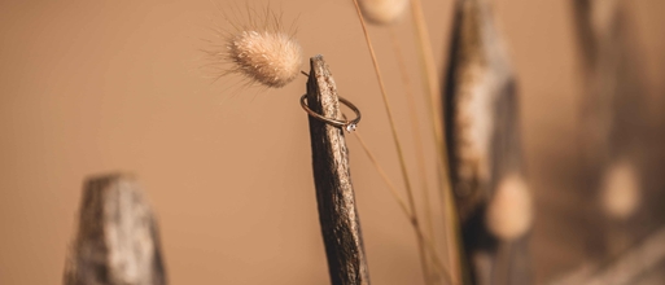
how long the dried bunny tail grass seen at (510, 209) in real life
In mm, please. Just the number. 23
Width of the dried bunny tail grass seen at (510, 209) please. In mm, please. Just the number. 16
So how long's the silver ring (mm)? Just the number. 20
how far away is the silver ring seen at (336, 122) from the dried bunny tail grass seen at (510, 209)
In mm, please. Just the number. 70
